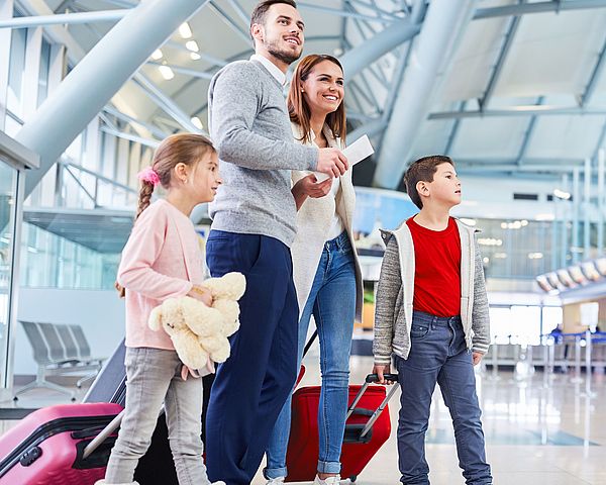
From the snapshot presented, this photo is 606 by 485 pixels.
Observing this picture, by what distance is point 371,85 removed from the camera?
28.2 metres

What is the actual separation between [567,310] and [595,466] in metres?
29.7

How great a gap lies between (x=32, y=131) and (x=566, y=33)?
20.9 m

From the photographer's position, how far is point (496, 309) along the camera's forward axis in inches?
1337

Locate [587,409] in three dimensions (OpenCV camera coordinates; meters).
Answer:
(3.17, 1.86, 9.07)

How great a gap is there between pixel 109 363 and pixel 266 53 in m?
1.49

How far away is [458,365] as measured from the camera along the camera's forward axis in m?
3.42

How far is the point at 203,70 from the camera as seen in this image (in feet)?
90.2

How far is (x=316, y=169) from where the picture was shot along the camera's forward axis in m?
2.64

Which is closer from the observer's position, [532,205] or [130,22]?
[130,22]

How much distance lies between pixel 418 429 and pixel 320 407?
1.43 ft

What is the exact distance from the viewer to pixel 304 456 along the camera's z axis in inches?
135

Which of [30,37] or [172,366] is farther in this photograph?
[30,37]

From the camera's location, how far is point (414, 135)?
23031 millimetres

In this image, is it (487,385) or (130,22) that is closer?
(130,22)

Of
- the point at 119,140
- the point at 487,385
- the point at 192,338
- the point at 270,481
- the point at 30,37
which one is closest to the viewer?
the point at 192,338

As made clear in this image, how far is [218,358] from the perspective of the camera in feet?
7.91

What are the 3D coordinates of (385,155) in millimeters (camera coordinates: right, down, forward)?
(2724, -2891, 26922)

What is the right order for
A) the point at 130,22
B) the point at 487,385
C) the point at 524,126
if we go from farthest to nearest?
the point at 524,126, the point at 487,385, the point at 130,22

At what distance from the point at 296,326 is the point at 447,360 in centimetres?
93

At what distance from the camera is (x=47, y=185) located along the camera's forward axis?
19.0m

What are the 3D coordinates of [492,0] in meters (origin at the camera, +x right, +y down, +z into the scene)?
(4.44, -5.67, 19.08)

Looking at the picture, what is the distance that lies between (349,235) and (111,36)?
20.0 ft
